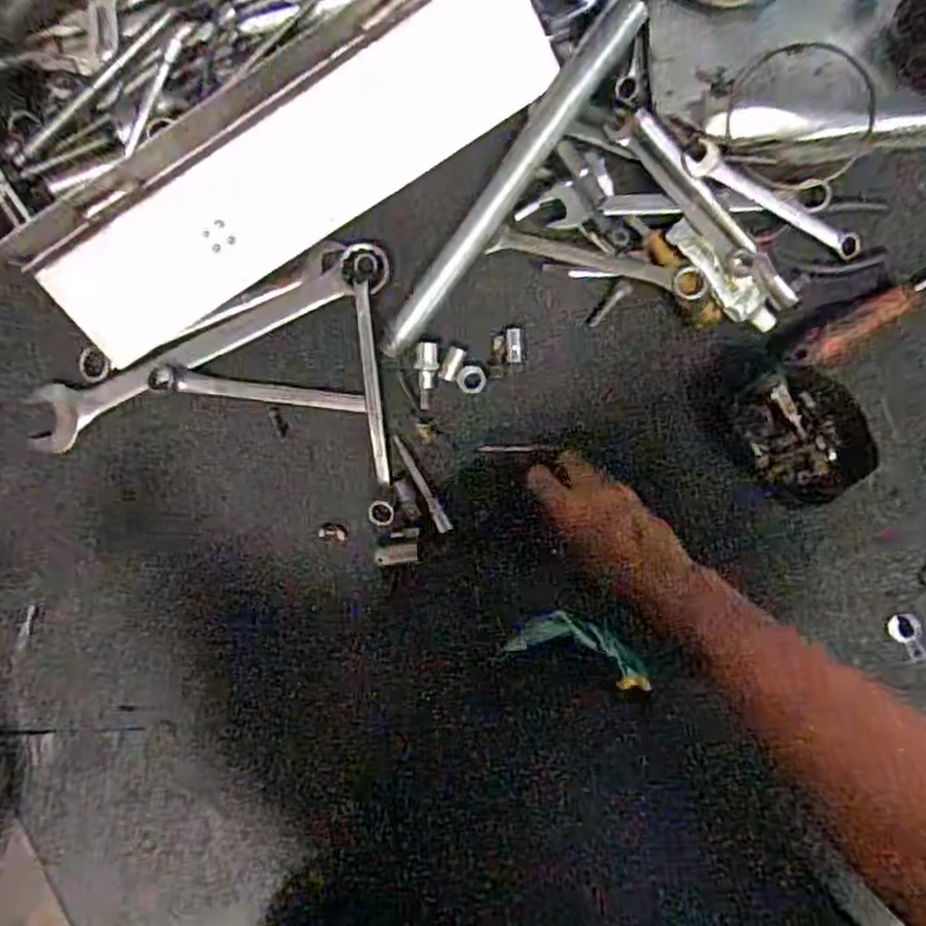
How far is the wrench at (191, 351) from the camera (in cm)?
63.9
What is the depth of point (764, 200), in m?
0.558
